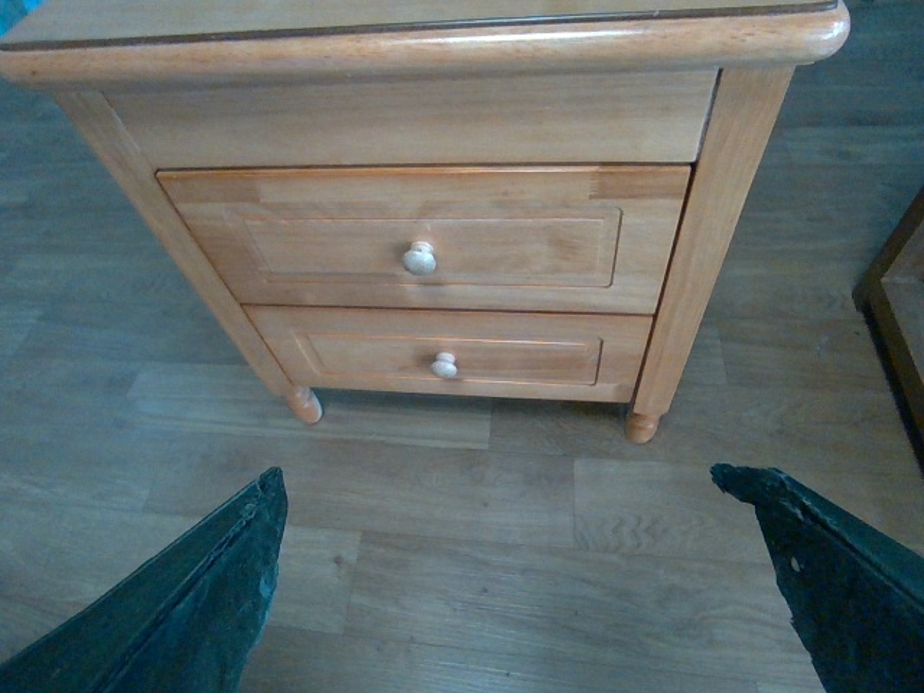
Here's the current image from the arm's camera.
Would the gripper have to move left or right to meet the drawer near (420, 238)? Hmm, left.
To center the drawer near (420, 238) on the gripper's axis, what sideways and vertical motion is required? The gripper should go 4.0 centimetres left and 6.9 centimetres down.
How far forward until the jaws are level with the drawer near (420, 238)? 33.3 centimetres in the pointing direction.
